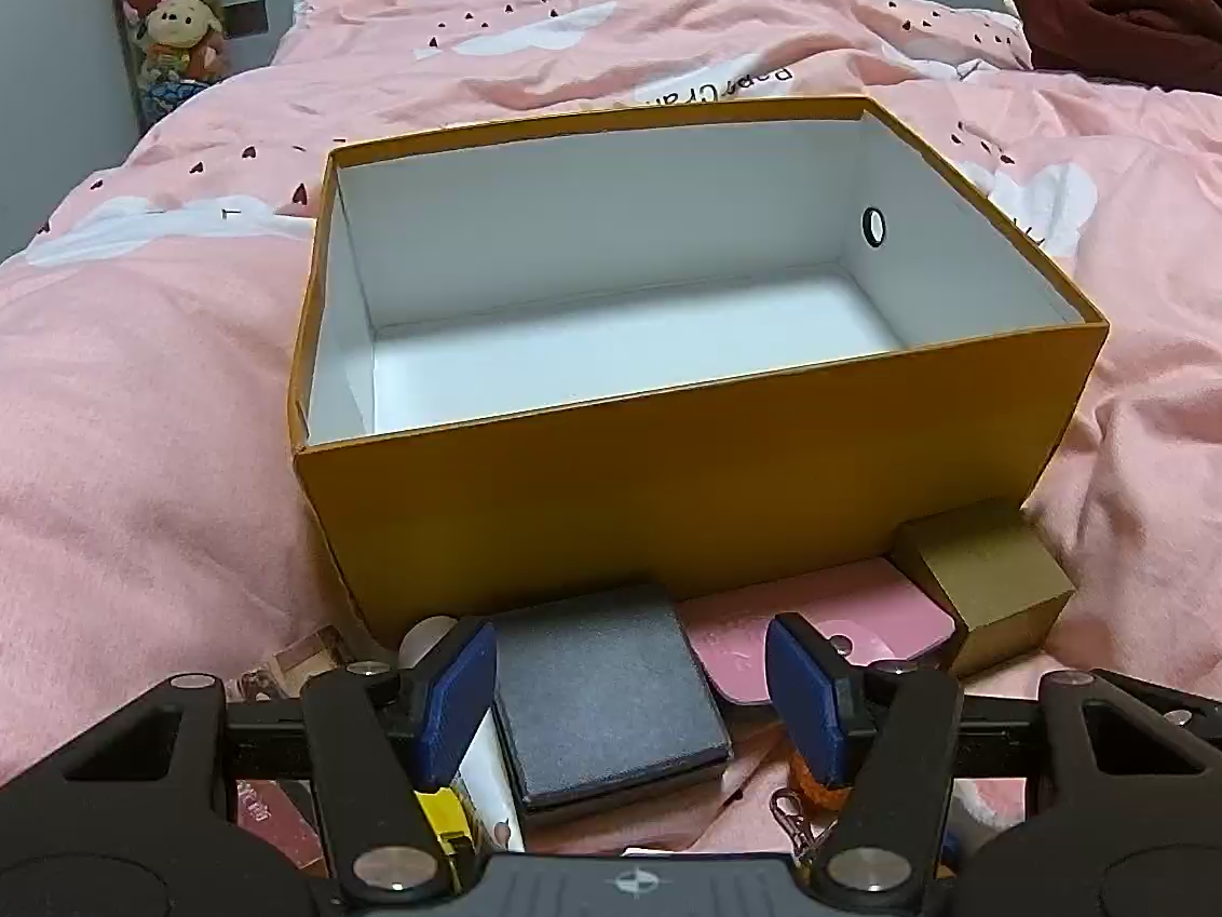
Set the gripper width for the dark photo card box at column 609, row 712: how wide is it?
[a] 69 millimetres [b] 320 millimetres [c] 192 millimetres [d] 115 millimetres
[a] 69 millimetres
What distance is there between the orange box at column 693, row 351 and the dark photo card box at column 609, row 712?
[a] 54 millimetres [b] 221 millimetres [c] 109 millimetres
[b] 221 millimetres
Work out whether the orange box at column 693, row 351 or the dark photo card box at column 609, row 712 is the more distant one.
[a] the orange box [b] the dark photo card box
[a] the orange box
